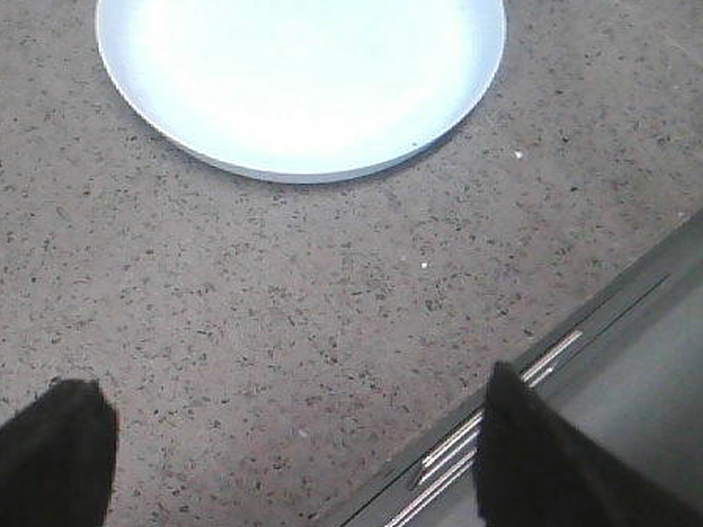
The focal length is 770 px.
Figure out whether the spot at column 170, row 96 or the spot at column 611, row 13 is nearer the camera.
In the comparison between the spot at column 611, row 13 and the spot at column 170, row 96, the closer to the camera is the spot at column 170, row 96.
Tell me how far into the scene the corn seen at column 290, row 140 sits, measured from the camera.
I can't tell, because I don't see any corn.
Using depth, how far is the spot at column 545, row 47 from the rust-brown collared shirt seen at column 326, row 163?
The camera can't see the rust-brown collared shirt from here.
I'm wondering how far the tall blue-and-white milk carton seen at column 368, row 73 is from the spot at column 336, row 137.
I can't spot any tall blue-and-white milk carton.
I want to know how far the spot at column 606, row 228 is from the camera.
The z-distance from the camera to the spot at column 606, row 228 is 12.9 in.
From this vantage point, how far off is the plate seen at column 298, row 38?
From the lens, the plate seen at column 298, row 38 is about 14.3 in away.
